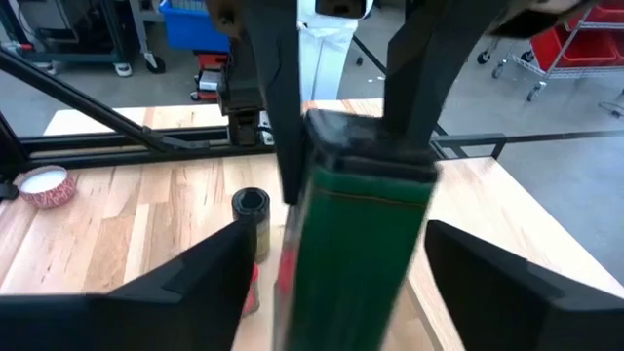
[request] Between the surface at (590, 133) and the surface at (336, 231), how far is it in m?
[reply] 3.00m
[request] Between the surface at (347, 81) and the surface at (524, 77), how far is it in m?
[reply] 1.72m
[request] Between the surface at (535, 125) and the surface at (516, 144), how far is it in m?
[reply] 0.40m
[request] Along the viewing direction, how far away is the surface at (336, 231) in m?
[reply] 0.08m
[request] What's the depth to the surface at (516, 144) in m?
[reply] 2.08m
